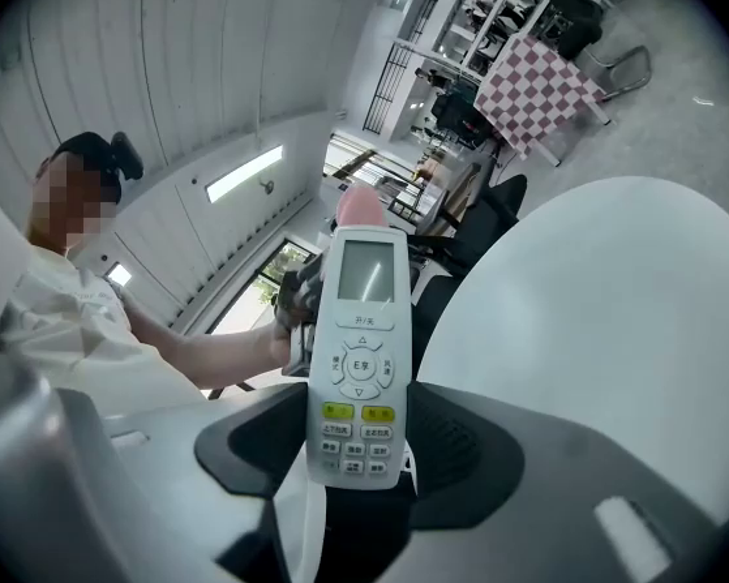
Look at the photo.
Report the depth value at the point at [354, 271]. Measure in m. 0.103 m
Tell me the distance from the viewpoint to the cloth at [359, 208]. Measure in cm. 16.7 cm
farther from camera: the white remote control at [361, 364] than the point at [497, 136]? no
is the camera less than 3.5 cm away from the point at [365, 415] no
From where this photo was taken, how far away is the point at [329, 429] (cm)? 8.2 cm
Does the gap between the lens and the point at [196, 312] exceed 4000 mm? no
